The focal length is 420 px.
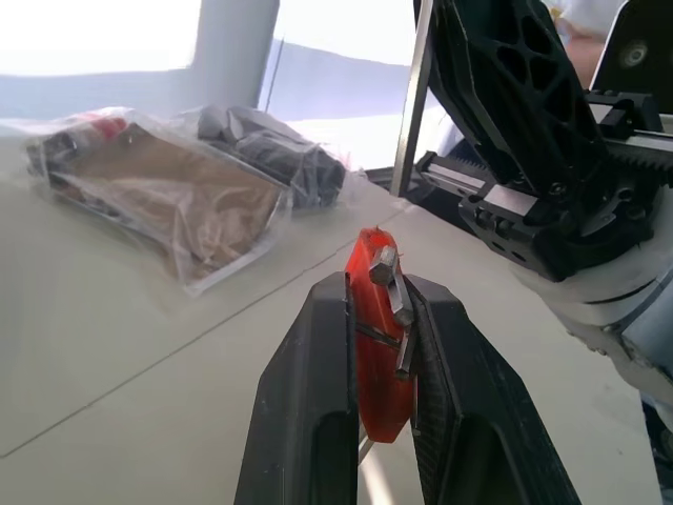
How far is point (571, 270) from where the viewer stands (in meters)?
0.13

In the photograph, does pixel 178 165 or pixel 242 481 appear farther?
pixel 178 165

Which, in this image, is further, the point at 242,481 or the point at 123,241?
the point at 123,241

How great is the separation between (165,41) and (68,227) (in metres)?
0.55

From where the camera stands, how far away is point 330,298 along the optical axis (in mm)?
79

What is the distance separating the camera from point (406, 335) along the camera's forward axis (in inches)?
3.04

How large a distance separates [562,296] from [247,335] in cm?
25.6

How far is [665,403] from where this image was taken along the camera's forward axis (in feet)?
0.62

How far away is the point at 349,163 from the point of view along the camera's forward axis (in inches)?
24.62

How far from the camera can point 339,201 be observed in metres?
0.63

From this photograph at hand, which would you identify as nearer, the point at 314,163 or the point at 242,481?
the point at 242,481

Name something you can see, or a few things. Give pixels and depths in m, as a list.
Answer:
- hex key holder [376,336]: 0.082 m

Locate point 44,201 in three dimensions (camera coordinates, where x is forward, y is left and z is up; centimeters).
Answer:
(39.7, 28.1, 5.1)

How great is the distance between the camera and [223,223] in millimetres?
419

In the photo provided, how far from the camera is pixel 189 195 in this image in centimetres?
42.8

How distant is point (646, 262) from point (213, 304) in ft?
1.03

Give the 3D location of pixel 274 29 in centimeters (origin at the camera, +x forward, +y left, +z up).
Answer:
(99.4, 14.6, 54.1)

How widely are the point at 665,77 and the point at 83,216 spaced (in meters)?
0.44
